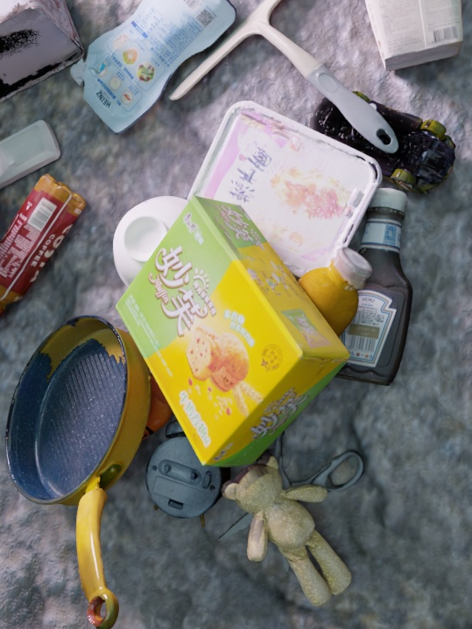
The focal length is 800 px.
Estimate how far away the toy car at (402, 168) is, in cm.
81.9
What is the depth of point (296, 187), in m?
0.795
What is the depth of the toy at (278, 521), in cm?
79.8
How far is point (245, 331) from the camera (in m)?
0.725
